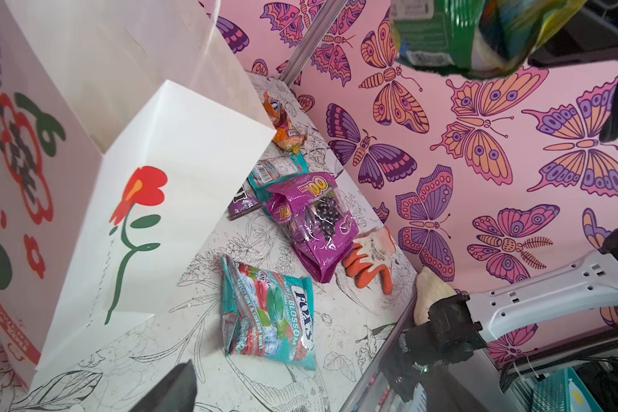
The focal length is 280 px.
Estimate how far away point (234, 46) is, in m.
0.732
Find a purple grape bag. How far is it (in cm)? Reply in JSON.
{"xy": [306, 206], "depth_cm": 47.9}
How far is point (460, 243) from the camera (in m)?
0.759
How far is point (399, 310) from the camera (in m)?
0.612
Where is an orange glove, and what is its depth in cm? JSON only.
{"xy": [369, 261], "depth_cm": 59.8}
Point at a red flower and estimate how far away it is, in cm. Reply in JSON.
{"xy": [143, 192], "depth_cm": 15.7}
